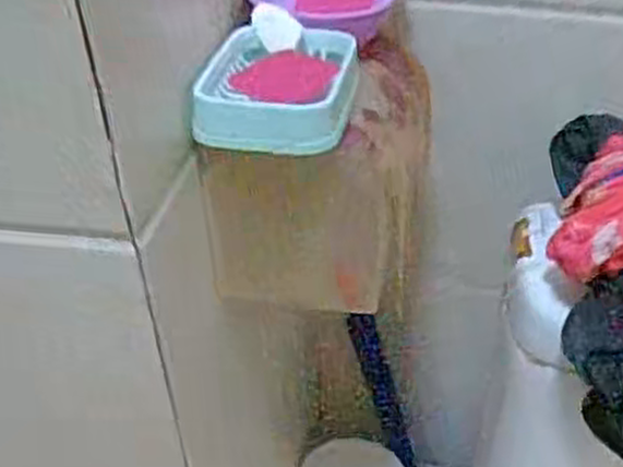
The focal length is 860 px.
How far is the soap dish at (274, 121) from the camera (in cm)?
54.6
